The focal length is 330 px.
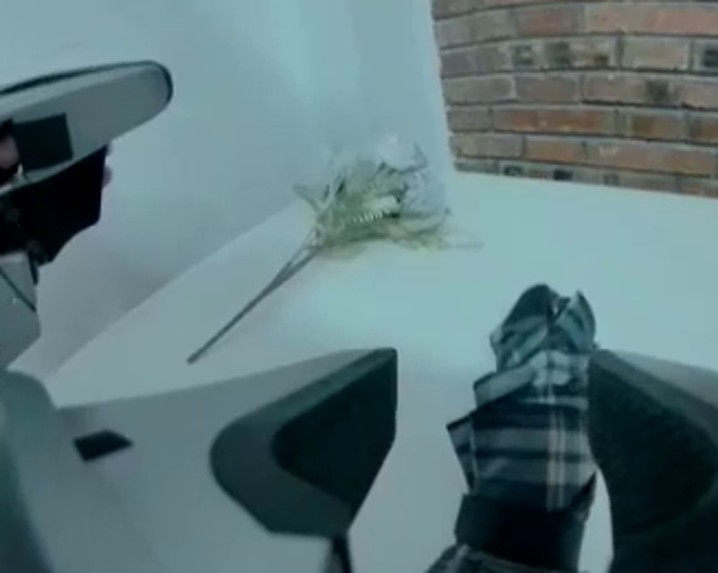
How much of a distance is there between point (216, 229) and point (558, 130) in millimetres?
622

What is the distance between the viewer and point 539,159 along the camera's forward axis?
537mm

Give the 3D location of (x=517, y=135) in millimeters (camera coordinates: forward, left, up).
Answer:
(536, -292, 286)

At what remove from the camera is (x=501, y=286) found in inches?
10.54

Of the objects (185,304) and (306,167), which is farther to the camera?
(306,167)

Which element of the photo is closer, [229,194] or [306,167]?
[229,194]

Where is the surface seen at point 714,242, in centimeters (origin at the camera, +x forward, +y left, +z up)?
(19.4, -32.4, 1.8)

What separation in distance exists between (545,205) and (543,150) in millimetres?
284

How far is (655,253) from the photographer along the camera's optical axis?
0.722 feet

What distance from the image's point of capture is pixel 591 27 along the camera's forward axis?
31.8cm

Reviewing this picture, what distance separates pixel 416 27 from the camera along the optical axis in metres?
0.499

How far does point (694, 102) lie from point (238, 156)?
764 mm

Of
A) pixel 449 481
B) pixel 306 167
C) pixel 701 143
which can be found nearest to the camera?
pixel 449 481

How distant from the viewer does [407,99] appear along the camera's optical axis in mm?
558

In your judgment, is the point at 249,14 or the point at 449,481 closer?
the point at 449,481

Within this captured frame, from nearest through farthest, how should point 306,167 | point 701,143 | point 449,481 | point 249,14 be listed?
point 449,481 → point 701,143 → point 249,14 → point 306,167

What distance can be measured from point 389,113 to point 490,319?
455 mm

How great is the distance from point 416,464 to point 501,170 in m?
0.599

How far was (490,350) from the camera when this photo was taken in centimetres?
22.9

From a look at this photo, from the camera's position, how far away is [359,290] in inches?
12.77

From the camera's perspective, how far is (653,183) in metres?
0.405

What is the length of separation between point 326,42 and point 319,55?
1.34 inches

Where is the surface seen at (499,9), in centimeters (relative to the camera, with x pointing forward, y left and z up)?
(40.2, -21.0, 47.2)
